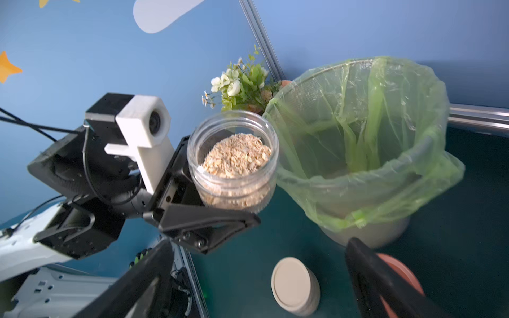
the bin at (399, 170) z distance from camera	181 mm
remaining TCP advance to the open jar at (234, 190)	49 mm
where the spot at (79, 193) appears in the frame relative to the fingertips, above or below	above
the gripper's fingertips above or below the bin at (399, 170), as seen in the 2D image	below
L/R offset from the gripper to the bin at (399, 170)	right 145 mm
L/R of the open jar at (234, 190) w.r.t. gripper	left
